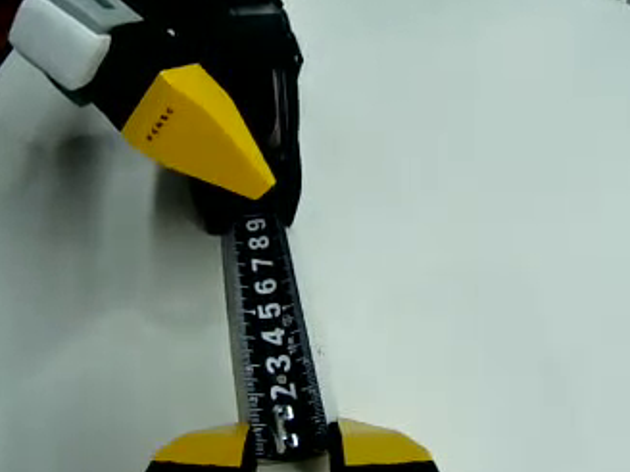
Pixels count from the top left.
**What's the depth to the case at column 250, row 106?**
It's about 13.7 cm away.

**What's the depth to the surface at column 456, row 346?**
It's about 14.6 cm away.

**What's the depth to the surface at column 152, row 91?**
It's about 11.1 cm away.

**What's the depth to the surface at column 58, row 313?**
It's about 14.3 cm away.

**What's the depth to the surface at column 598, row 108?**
It's about 25.9 cm away.

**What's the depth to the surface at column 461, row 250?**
It's about 17.2 cm away.

